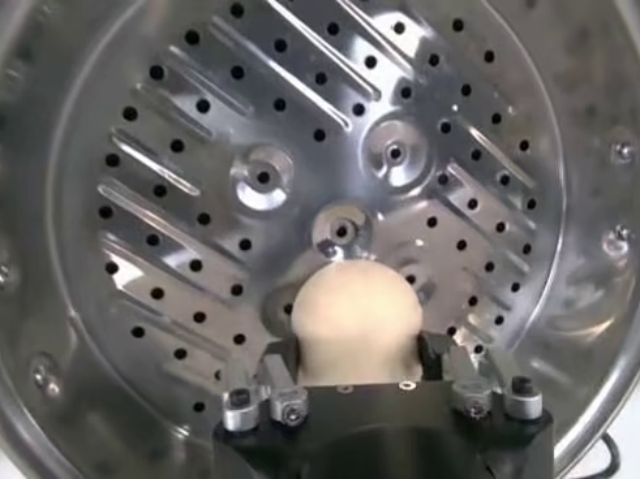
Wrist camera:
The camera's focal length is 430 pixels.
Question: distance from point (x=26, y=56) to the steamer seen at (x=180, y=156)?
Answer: I get 7.4 centimeters.

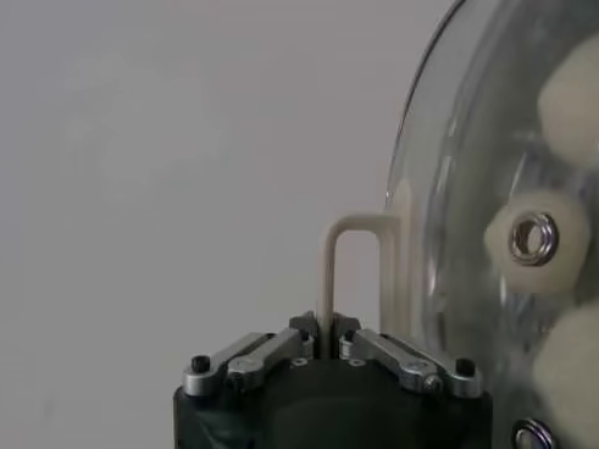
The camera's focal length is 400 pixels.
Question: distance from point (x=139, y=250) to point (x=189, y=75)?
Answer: I get 24.5 centimeters.

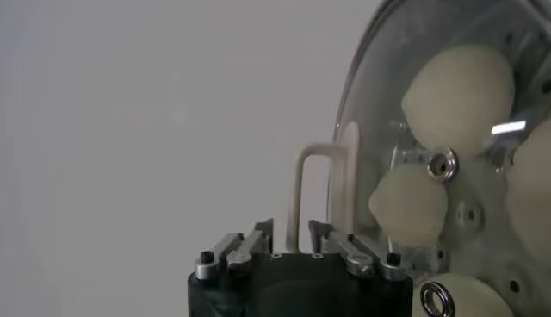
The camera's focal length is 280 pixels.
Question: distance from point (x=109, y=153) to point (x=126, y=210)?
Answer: I get 9.9 centimeters.

